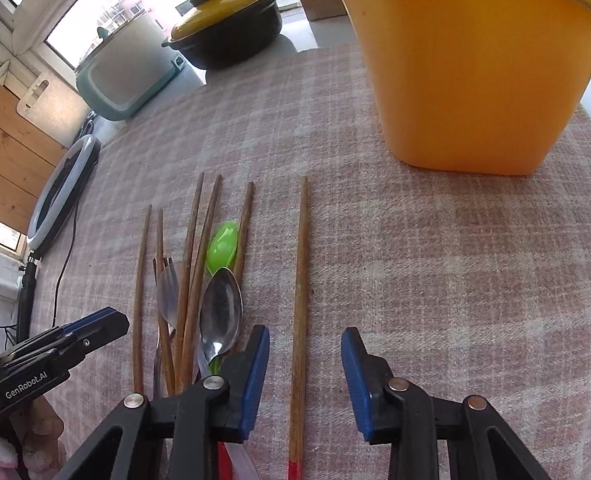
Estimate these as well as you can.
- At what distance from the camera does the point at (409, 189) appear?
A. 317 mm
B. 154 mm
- B.
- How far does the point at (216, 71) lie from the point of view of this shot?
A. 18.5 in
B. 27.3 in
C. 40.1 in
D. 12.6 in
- D.
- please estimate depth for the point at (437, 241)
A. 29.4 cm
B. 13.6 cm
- B.
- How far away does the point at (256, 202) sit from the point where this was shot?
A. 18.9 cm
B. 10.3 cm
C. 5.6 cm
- A.
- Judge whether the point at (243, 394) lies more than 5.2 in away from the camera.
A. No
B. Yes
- A.
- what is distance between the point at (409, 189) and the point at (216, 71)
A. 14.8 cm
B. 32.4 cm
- B.
